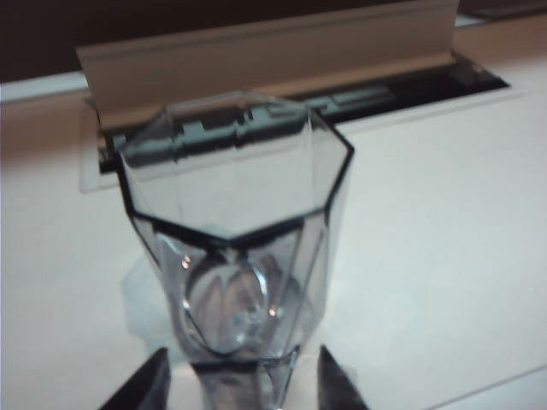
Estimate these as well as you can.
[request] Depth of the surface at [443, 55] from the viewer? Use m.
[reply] Roughly 0.425 m.
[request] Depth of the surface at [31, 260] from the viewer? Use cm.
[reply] The depth is 22.9 cm.
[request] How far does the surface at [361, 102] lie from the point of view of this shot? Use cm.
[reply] 36.0 cm from the camera.
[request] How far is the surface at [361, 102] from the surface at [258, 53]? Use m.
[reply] Just about 0.105 m.
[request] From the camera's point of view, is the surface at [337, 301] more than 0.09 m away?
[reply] Yep.
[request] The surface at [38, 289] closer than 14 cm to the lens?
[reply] Nope.
